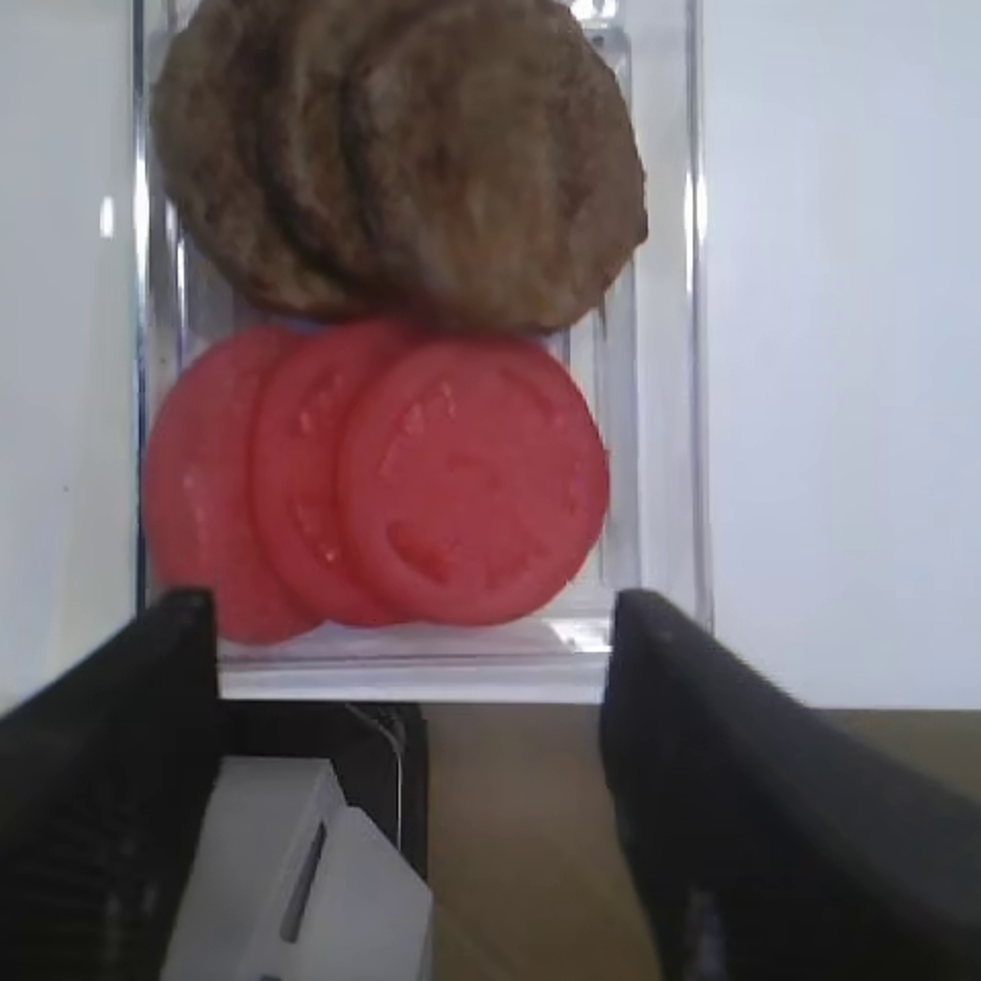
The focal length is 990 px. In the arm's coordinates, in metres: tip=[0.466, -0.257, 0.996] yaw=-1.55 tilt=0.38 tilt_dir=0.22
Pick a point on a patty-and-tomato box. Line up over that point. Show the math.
Patty-and-tomato box: at (657, 307)
Where the gripper would land: (451, 552)
Gap right in the image: about 0.059 m
Gap up in the image: about 0.070 m
Image right, in the arm's axes = (cos(yaw), sin(yaw)) = (cos(-1.55), sin(-1.55)) = (0.021, -1.000)
Image up, in the arm's axes = (-sin(yaw), cos(yaw)) = (1.000, 0.021)
Move = gap right * image right + gap up * image up = 0.059 * (0.021, -1.000) + 0.070 * (1.000, 0.021) = (0.071, -0.058) m
Goal = tip + move = (0.466, -0.257) + (0.071, -0.058) = (0.537, -0.315) m
Distance to move = sqrt(0.071^2 + (-0.058)^2) = 0.092 m
Already lined up (within 0.02 m)? 0.092 >= 0.02, so no
